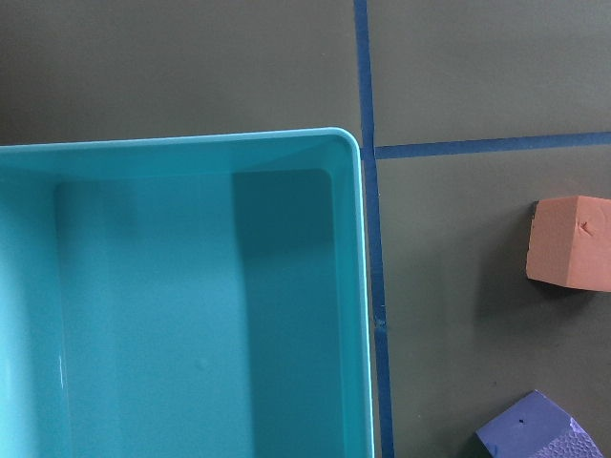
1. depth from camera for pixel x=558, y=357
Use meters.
Approx. 0.353 meters.
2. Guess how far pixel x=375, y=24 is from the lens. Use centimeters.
Approx. 34.7 centimeters.
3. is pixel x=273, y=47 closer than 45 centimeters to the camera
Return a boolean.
True
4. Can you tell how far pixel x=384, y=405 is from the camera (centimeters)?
Approx. 35.6 centimeters.
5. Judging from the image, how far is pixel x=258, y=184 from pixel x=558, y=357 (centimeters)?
Approx. 27.5 centimeters.
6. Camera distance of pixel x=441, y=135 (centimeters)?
Approx. 34.9 centimeters.
